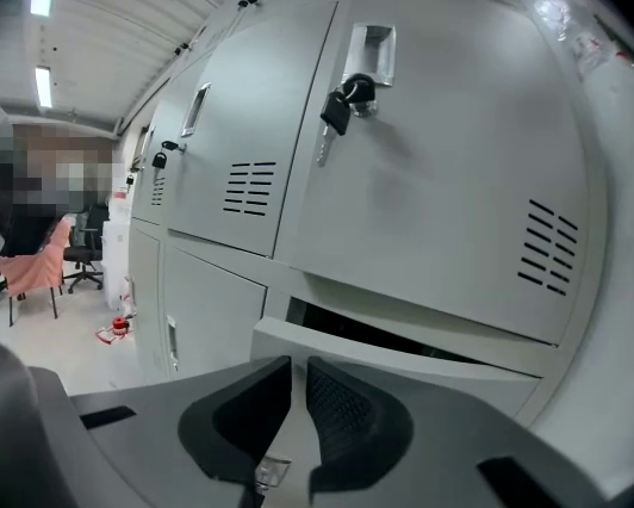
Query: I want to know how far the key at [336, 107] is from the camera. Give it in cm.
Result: Roughly 9.4 cm.
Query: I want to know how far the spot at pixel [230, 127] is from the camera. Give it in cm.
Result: Roughly 20.1 cm.
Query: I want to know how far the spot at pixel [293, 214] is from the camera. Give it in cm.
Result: Roughly 17.0 cm.
